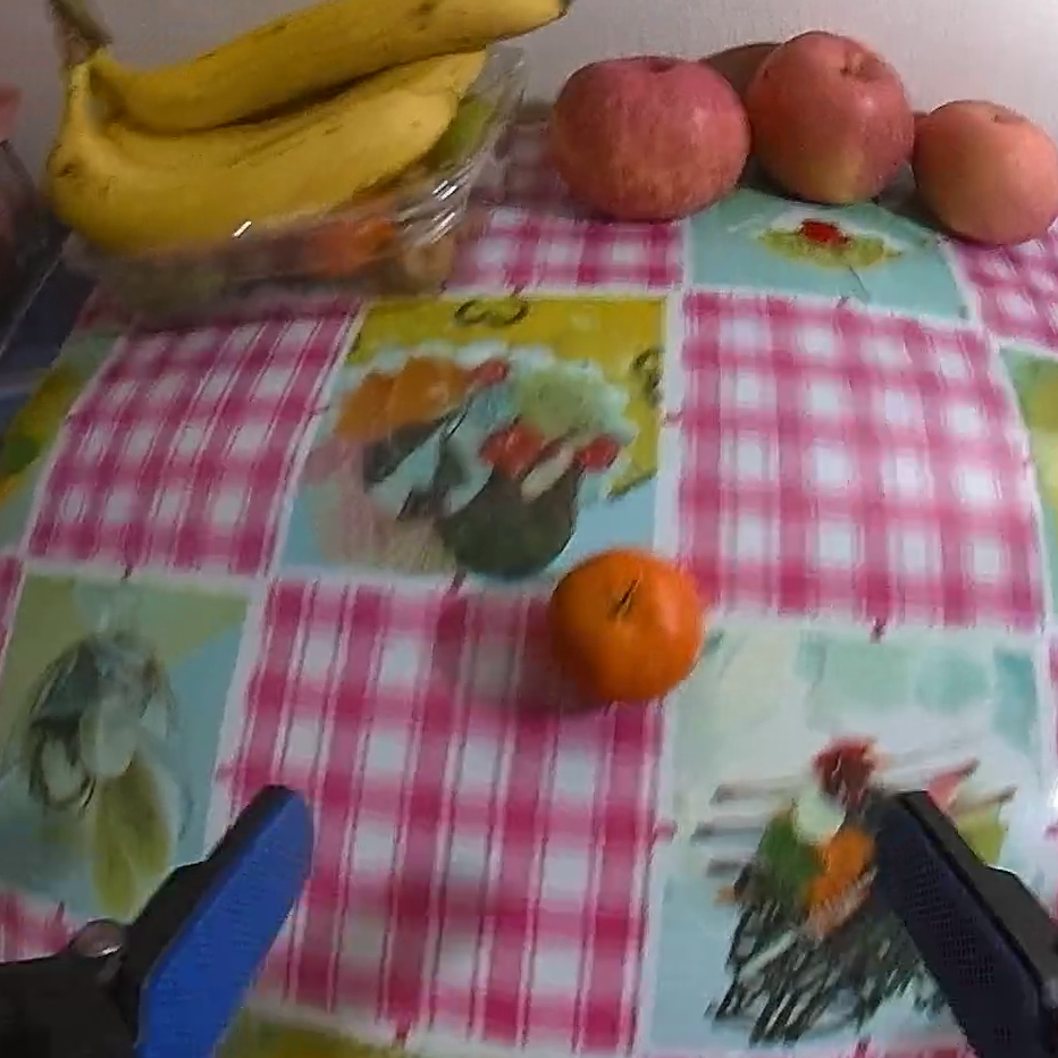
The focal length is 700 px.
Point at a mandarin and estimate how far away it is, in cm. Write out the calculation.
Location: (626, 623)
Edges: (547, 626), (705, 626)
Size in pixels = 705 − 547 = 158 px
Actual size ≈ 3.8 cm
Distance from the camera = focal length × actual size / size in pixels = 700 × 3.8 / 158 = 16.8 cm
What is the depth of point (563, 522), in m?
0.205
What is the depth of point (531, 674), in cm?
19.0
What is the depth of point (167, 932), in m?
0.066
